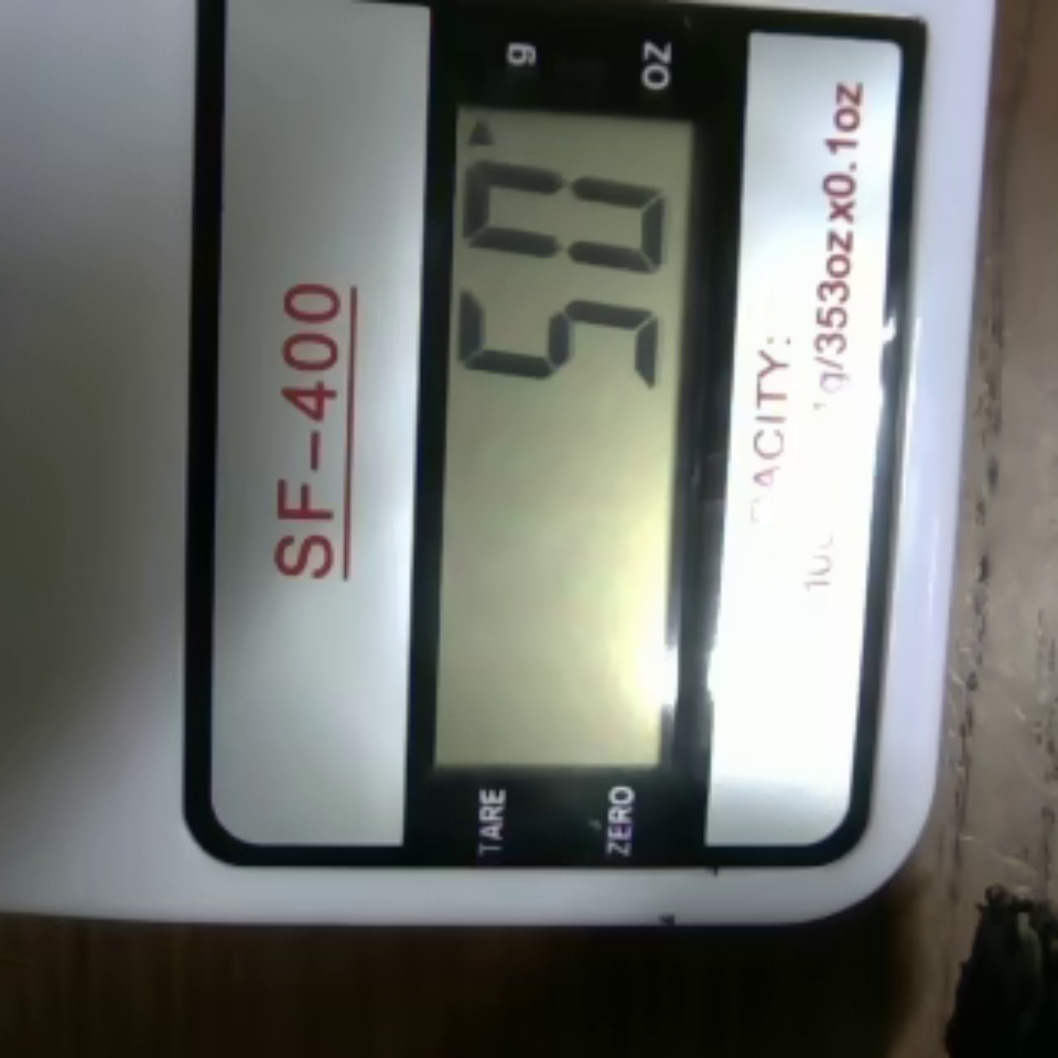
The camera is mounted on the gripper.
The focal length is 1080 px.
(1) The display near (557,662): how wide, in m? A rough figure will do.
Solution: 0.02
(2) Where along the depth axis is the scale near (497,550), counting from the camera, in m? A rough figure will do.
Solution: 0.09
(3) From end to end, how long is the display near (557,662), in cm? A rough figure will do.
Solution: 5
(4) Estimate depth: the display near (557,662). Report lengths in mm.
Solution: 88
